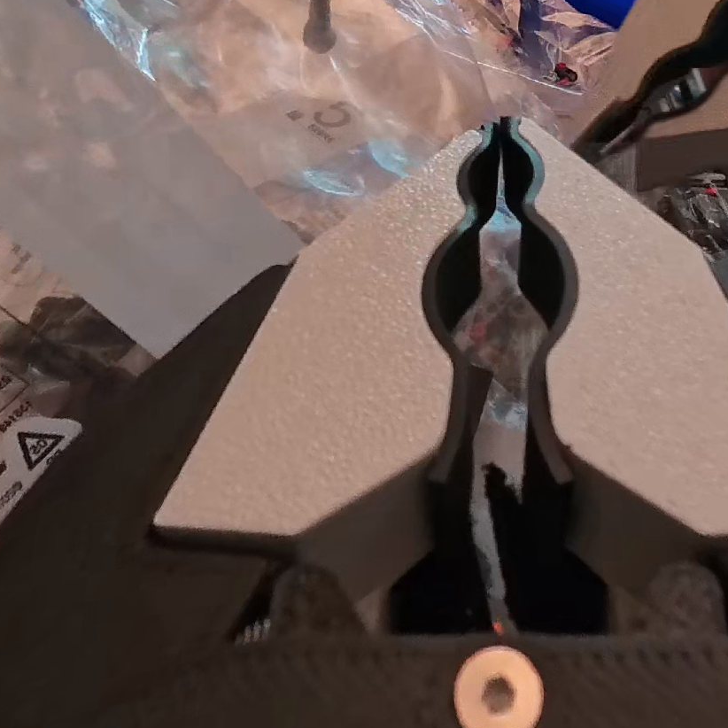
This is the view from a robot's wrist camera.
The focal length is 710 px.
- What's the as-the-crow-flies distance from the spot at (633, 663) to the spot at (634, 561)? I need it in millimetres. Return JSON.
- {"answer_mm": 18}
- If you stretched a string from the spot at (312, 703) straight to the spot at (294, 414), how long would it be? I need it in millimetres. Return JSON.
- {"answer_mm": 29}
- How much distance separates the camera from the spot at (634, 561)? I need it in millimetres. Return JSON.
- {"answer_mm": 70}
